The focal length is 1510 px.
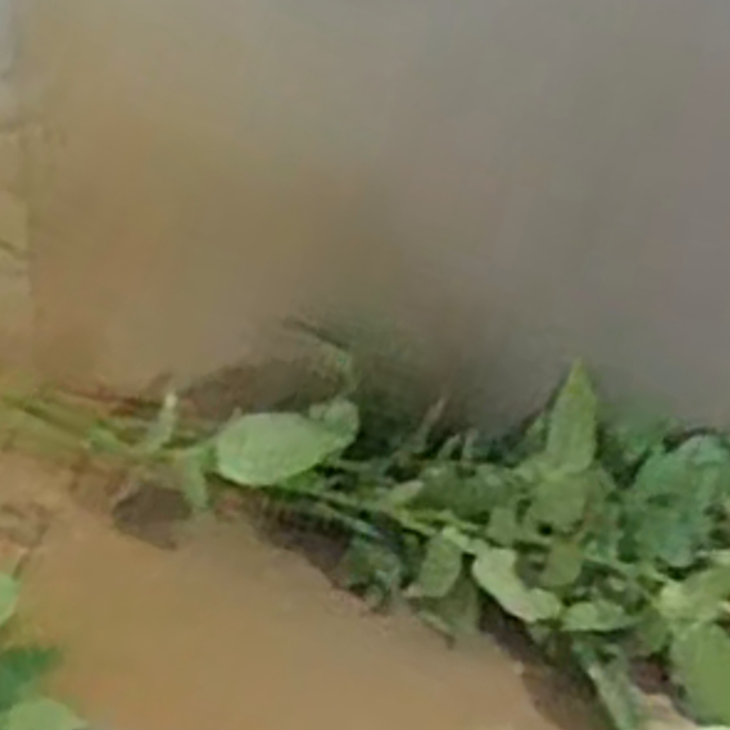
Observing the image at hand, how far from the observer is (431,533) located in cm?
83.6

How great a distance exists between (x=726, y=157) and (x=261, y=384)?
30.1cm

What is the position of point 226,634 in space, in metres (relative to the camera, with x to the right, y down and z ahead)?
(-0.074, 0.145, 0.817)

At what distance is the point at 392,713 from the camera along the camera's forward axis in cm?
78.1

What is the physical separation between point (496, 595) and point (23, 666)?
25.0 centimetres

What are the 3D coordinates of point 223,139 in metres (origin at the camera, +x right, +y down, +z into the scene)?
(-0.081, -0.130, 0.869)

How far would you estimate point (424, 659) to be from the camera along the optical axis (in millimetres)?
807

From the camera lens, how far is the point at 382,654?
813 millimetres

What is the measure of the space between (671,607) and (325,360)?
9.45 inches

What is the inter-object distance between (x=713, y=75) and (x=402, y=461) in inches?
10.96

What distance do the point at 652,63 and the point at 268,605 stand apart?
0.36 meters

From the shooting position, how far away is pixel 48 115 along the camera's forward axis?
0.86 m

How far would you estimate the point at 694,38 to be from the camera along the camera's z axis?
756 millimetres

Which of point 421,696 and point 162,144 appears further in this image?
point 162,144

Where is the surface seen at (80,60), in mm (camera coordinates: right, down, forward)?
(-156, -168, 834)

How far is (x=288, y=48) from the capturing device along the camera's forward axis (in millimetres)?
811

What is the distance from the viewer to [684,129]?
819 mm

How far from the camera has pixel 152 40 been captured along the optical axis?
817 millimetres

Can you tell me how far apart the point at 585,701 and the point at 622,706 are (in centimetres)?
1.9
